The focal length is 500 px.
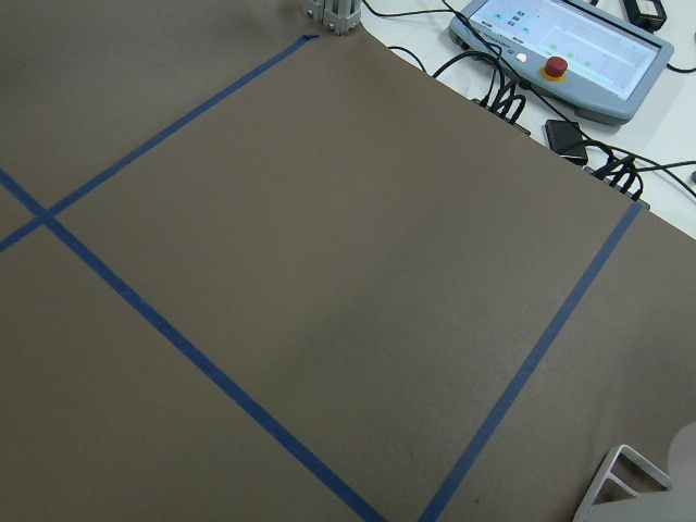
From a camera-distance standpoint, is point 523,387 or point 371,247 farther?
point 371,247

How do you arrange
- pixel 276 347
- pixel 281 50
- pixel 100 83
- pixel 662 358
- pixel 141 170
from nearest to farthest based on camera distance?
pixel 276 347, pixel 662 358, pixel 141 170, pixel 100 83, pixel 281 50

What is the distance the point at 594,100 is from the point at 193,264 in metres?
0.583

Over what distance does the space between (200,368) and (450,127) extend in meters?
0.351

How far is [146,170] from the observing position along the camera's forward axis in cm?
47.0

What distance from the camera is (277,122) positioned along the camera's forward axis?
1.694ft

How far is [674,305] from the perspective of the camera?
45.6 cm

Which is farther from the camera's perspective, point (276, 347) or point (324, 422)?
point (276, 347)

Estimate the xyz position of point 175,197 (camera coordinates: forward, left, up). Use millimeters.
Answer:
(458, 158, 56)

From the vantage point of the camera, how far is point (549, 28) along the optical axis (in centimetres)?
76.8

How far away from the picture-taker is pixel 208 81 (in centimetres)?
53.6

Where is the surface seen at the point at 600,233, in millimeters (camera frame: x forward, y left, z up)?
(488, -244, 25)

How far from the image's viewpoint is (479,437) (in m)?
0.379

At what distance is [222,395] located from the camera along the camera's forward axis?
14.76 inches

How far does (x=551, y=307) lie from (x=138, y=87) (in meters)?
0.460

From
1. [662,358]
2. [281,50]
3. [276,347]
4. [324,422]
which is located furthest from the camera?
[281,50]

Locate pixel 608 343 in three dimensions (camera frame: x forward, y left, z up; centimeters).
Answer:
(43.0, -22.2, -7.2)

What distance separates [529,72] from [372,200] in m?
0.386

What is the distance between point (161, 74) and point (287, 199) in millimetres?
210

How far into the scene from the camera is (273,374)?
1.268 ft

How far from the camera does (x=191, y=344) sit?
0.392 m

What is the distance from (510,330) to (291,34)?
16.30 inches
